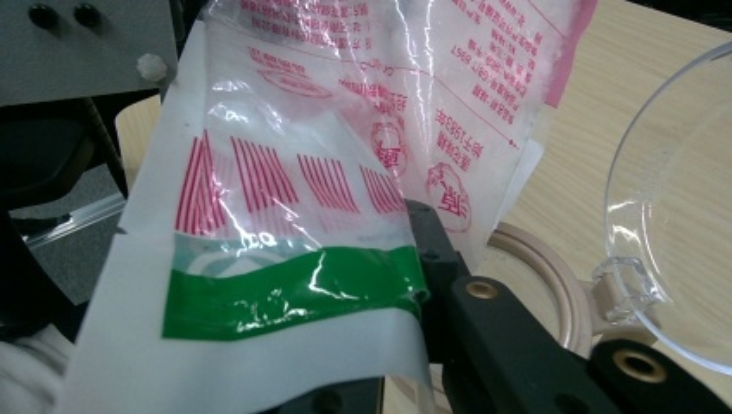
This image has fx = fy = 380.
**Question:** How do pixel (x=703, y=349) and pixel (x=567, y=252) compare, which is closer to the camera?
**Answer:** pixel (x=703, y=349)

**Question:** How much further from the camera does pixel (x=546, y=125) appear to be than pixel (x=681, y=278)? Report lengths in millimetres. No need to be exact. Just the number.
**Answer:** 99

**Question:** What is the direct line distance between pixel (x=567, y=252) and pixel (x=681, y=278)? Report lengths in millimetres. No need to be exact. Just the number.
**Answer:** 63

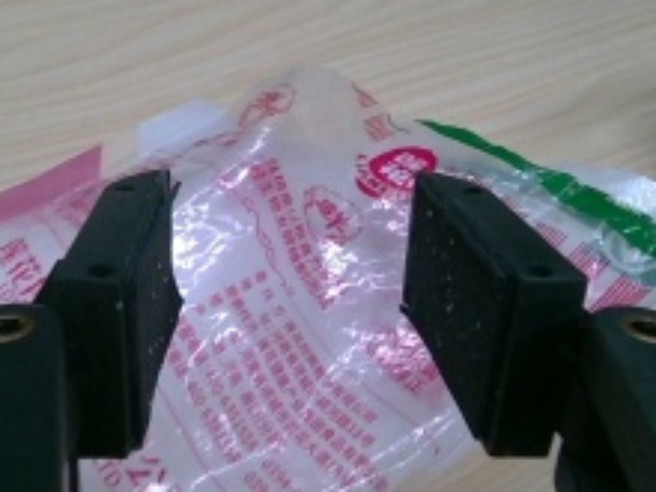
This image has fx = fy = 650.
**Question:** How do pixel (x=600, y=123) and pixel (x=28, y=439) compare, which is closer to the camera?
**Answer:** pixel (x=28, y=439)

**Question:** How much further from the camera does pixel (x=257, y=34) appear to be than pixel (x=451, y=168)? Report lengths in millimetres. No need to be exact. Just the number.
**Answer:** 81

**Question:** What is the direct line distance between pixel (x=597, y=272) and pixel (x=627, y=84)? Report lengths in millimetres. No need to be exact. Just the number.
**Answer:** 166

